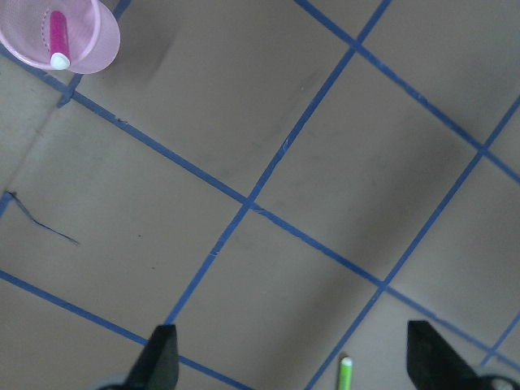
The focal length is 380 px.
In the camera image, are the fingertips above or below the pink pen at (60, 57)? Below.
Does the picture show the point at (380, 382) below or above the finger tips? Below.
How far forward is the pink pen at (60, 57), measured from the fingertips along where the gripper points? 0.175 meters.
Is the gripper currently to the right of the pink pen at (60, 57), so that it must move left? Yes.
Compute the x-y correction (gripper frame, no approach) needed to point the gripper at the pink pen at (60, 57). Left: 0.182 meters, then up: 0.156 meters.
